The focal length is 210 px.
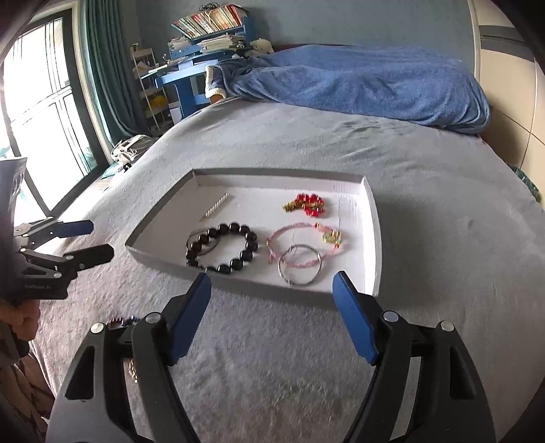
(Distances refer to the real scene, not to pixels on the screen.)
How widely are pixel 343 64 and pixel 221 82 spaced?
60.6cm

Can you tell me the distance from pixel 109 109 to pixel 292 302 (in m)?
2.052

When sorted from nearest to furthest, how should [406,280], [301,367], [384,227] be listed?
[301,367] < [406,280] < [384,227]

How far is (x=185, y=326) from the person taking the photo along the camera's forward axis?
72 mm

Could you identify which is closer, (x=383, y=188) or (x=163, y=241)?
(x=163, y=241)

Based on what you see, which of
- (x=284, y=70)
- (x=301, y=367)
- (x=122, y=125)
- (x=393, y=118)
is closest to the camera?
(x=301, y=367)

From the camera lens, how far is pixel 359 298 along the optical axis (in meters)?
0.083

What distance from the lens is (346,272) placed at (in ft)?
0.679

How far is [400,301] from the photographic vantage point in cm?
17.2

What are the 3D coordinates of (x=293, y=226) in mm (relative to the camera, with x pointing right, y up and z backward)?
(29, -3, -264)

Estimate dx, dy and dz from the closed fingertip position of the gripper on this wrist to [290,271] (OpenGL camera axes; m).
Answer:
(0.020, -0.013, -0.088)

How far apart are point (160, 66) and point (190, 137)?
1119 millimetres

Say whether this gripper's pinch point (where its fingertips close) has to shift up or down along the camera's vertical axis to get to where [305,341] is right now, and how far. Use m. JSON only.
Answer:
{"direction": "down", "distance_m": 0.067}

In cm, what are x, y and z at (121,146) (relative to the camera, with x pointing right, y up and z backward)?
(-125.5, 65.7, -135.4)

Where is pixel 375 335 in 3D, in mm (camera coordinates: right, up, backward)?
(39, -41, -63)

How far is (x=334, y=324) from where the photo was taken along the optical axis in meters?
0.169

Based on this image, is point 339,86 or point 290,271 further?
point 339,86

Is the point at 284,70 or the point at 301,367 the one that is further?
the point at 284,70

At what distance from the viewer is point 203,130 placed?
2.012ft

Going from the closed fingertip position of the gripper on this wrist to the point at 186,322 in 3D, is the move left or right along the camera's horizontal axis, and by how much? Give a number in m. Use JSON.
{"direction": "left", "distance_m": 0.035}

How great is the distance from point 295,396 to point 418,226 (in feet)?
0.851

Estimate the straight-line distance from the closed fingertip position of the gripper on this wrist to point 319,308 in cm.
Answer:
8.2

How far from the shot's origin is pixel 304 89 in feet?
2.563

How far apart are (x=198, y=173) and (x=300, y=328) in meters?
0.298

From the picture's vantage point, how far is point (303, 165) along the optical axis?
1.280 feet

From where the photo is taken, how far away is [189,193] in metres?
0.342

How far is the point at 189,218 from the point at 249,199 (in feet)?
0.316
